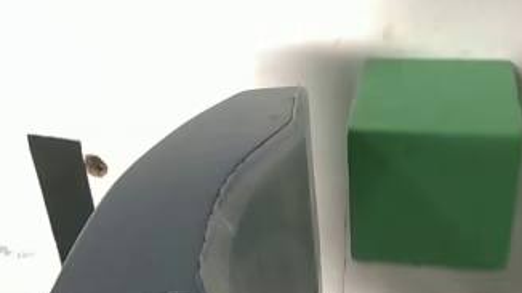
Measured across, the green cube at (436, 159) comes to 3.7cm.
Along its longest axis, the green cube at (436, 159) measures 5.5cm.
